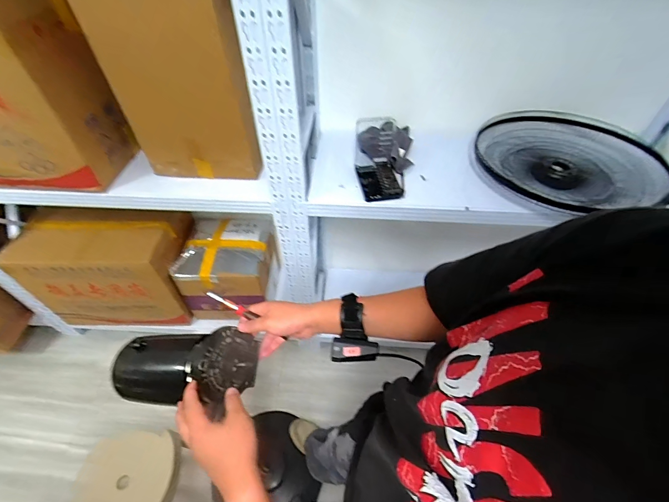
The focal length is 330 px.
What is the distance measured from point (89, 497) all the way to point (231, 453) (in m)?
0.78

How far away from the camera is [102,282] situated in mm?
1255

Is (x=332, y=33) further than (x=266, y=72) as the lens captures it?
Yes

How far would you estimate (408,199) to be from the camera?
930 mm

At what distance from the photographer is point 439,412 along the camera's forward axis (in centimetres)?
28.9

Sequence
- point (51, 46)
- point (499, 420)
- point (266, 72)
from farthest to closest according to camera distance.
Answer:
point (51, 46)
point (266, 72)
point (499, 420)

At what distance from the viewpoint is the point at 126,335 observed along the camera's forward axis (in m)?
1.64

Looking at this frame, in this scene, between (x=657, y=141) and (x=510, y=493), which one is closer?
(x=510, y=493)

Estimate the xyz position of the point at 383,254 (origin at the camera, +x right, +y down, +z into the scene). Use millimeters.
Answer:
(244, 18, 1667)

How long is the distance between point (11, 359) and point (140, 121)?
151.9cm

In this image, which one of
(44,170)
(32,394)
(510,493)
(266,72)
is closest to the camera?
(510,493)

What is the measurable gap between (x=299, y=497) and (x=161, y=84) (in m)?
0.85

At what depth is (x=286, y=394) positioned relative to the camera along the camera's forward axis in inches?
57.32

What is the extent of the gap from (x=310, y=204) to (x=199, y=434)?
25.24 inches

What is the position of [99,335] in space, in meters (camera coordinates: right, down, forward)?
(-1.135, 0.406, 1.608)

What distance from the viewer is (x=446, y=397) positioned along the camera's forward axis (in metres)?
0.29

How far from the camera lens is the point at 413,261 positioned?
170.8 cm

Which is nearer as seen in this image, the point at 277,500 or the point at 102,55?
the point at 102,55

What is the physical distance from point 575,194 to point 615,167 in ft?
0.50

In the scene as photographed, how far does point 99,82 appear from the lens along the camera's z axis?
34.89 inches

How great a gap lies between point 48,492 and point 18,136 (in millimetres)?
1275

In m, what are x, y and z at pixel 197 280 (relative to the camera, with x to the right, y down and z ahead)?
(-0.543, 0.118, 1.320)

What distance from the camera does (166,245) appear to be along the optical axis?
126.6 centimetres
